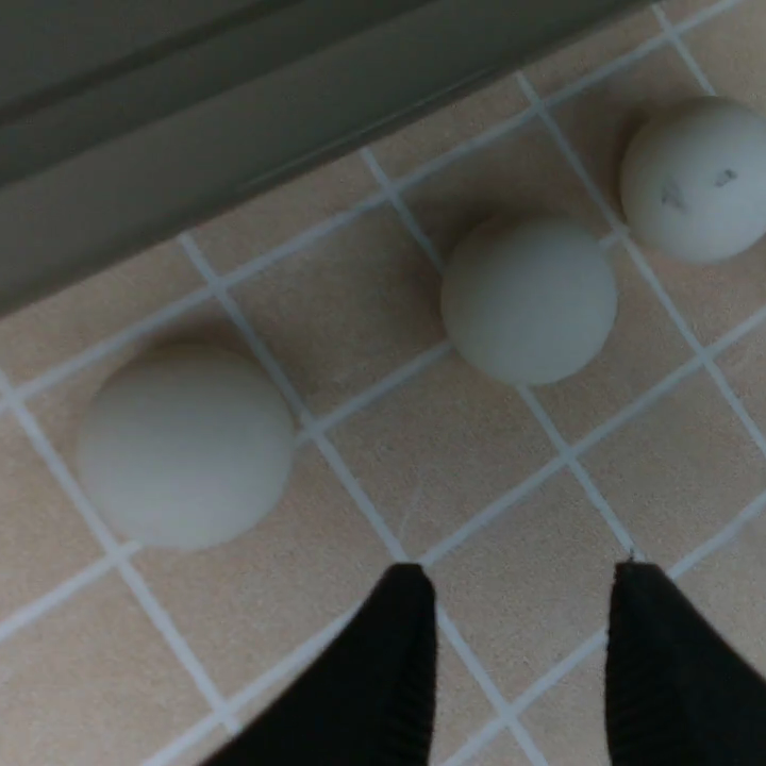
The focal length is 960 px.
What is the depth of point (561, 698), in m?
0.227
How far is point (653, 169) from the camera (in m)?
0.232
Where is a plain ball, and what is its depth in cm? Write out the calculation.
Position in the image: (187, 423)
Endpoints: (78, 447), (293, 447)
Span in pixels = 293 − 78 = 215 px
Physical span ≈ 4.0 cm
Distance from the camera = focal length × physical span / span in pixels = 960 × 4.0 / 215 = 17.9 cm
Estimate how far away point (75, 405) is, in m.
0.208
